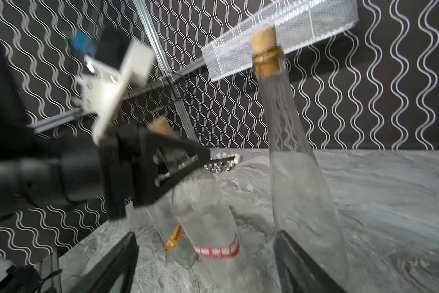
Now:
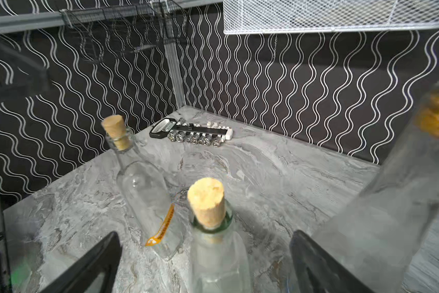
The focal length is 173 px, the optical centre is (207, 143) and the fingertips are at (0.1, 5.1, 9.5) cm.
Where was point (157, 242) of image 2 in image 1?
[174, 244]
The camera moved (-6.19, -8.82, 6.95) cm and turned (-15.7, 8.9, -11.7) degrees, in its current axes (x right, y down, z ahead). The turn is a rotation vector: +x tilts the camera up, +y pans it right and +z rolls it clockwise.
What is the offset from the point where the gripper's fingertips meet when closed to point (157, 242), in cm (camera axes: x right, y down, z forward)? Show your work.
Same point in image 1: (174, 244)
Lens distortion: small
Without the rotation = (174, 244) rotated by (15.7, -8.9, 11.7) degrees = (136, 181)
Shift in y = 181 - 242 = -61 px
Pixels from centre = 181 - 143 = 38 px
Depth = (focal length * move down - pixels from centre * move ahead) / shift = (173 * (-8.82) - 38 * 6.95) / (-61) = (-1525.86 - 264.1) / (-61) = -1789.96 / (-61) = 29.3 cm
Right of the camera ≈ -8.5 cm
Down from the camera ≈ 15.6 cm
From the fingertips = (right, down, depth) - fingertips = (-8.5, 15.6, 29.3) - (0.1, 5.1, 9.5) = (-8.6, 10.5, 19.8) cm
Would the fingertips close on that exact spot? no
